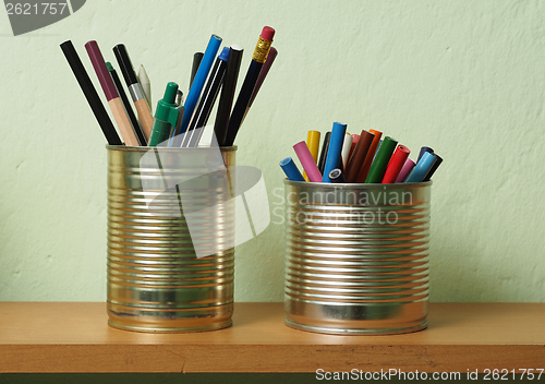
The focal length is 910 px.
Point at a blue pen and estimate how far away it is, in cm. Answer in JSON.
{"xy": [196, 87], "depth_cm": 54.3}
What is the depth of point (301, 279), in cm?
54.1
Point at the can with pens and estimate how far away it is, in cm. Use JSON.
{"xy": [170, 239], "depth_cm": 52.6}
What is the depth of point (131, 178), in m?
0.530
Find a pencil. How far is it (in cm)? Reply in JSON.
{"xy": [91, 94], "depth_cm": 53.4}
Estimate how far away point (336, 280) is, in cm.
52.8
